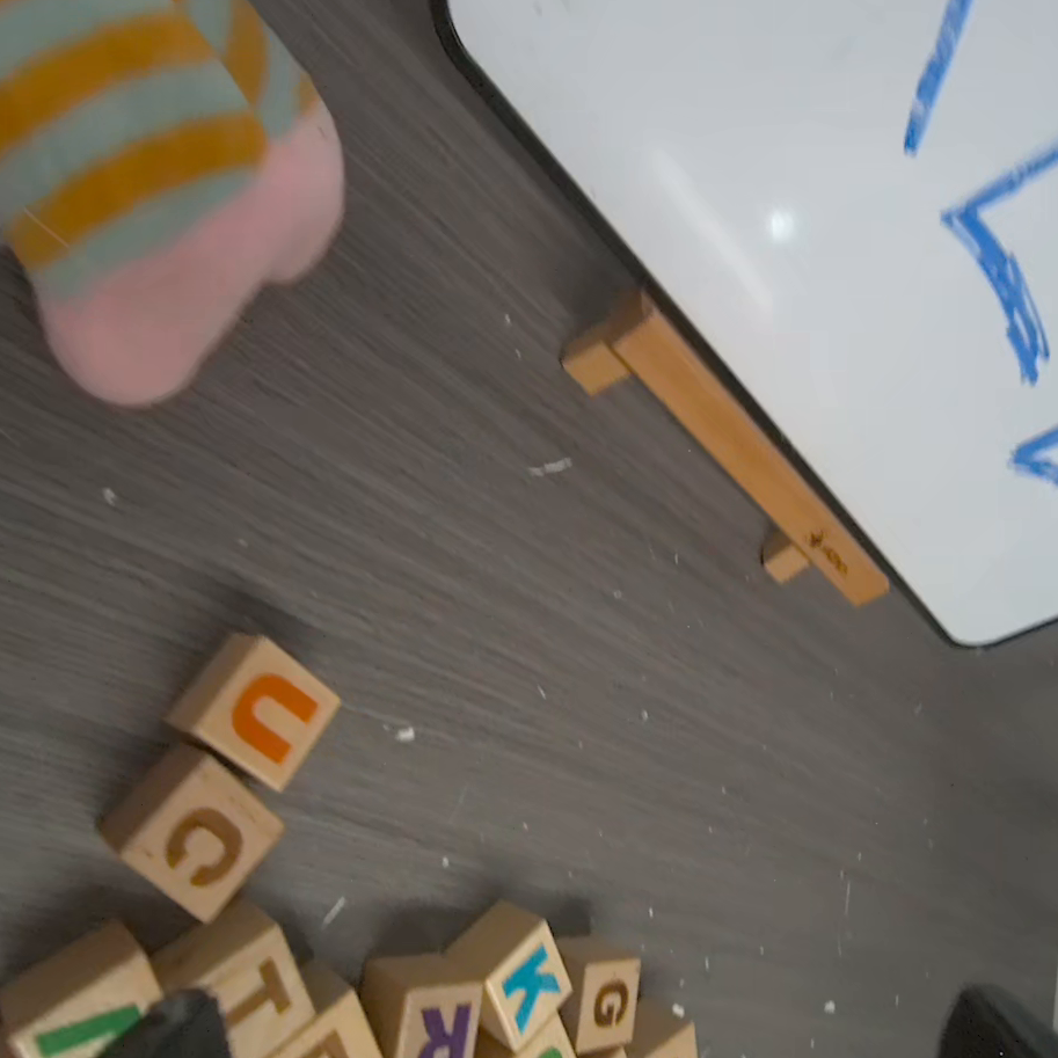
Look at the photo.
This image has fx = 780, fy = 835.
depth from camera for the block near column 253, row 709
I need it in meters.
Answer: 0.213 m
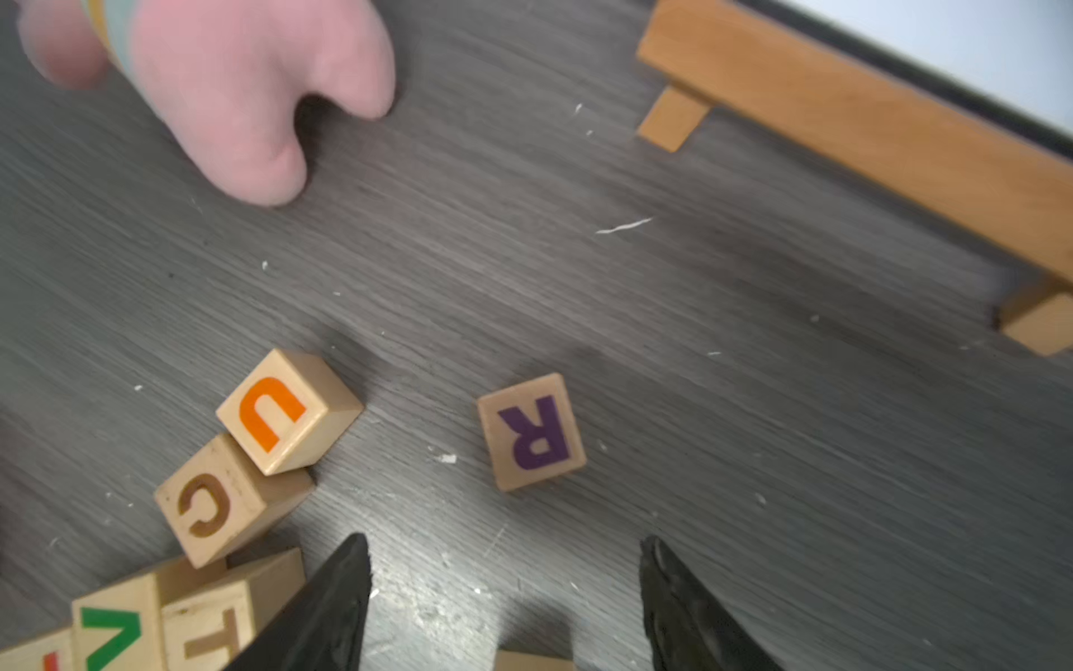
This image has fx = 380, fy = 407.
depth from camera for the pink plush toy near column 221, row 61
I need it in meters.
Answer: 0.113 m
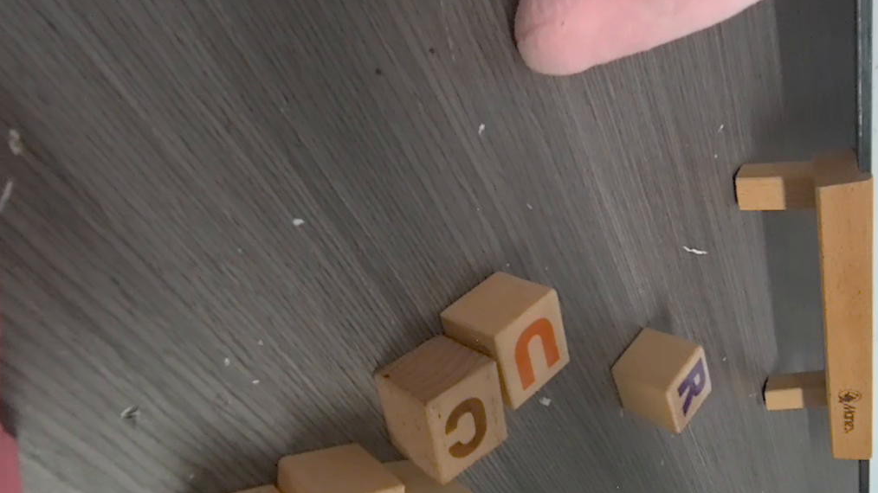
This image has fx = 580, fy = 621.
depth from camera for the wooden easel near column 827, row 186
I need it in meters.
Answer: 0.254 m
